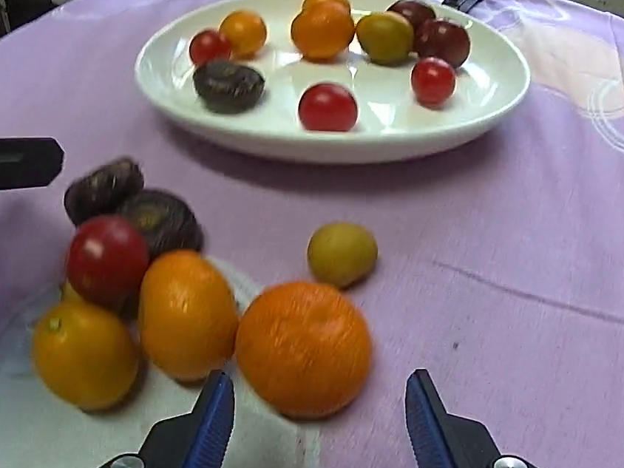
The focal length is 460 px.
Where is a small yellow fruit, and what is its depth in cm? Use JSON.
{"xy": [340, 252], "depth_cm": 17.3}
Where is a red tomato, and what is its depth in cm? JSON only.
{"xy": [106, 260], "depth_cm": 13.9}
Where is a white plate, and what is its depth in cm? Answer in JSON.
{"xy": [496, 109], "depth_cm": 21.4}
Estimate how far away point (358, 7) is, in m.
0.349
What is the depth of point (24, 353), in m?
0.161
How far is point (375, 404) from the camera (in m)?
0.152
